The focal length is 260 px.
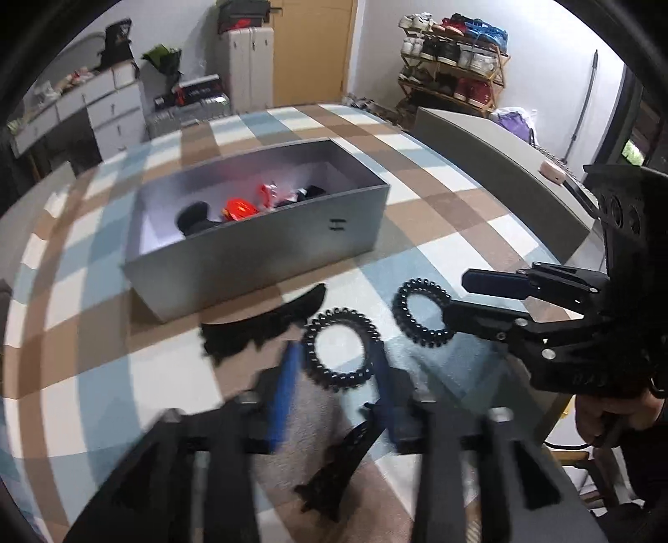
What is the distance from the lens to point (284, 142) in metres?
0.345

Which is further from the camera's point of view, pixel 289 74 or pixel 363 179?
pixel 289 74

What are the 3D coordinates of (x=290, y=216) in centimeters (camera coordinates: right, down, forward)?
(-2.6, -4.1, 14.6)

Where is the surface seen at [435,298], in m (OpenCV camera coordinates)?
(0.080, 0.010, 0.193)

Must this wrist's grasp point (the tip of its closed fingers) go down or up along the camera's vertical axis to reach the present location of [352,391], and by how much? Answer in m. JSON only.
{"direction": "down", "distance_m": 0.029}

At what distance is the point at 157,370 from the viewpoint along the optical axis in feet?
0.444

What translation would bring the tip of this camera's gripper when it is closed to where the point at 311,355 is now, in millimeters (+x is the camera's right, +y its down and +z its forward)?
(-14, 7, 21)

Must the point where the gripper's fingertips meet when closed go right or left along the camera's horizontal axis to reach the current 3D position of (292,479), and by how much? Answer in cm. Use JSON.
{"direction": "left", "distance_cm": 2.3}

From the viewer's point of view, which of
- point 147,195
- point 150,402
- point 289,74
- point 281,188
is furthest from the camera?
point 289,74

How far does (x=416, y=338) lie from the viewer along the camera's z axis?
0.557 feet

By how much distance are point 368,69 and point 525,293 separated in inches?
97.02

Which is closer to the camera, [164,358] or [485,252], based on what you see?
[164,358]

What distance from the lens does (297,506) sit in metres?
0.100

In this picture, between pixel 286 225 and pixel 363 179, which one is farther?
pixel 363 179

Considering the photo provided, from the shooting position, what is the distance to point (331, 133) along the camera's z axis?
0.382 m

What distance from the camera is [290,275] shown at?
0.188 m

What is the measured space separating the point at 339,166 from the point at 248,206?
0.293 feet

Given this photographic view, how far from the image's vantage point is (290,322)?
0.550 ft

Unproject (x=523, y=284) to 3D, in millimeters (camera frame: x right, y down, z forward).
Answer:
(135, -1, 148)

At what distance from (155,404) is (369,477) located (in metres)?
0.137

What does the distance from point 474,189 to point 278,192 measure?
0.909ft

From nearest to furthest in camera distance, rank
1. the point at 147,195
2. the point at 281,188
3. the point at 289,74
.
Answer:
the point at 147,195, the point at 281,188, the point at 289,74

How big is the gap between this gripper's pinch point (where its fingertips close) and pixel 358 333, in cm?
4.2

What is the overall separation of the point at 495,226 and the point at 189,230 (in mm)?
326

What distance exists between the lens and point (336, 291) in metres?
0.188

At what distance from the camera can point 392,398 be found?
81 mm

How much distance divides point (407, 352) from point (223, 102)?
4.755 ft
